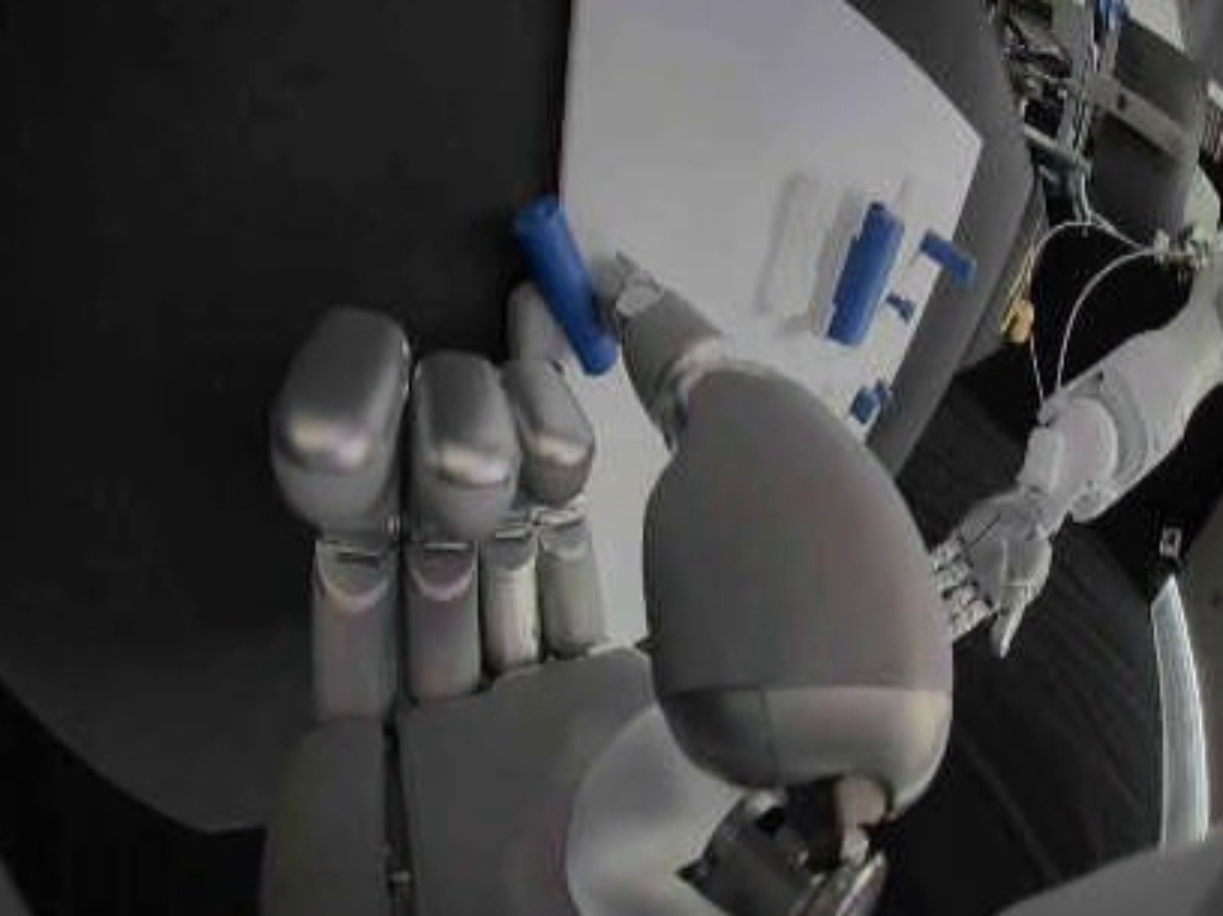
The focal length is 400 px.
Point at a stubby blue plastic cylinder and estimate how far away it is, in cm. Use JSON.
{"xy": [542, 232], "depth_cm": 10.6}
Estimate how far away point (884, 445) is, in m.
0.490
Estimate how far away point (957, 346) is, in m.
0.491
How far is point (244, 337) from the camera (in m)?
0.089
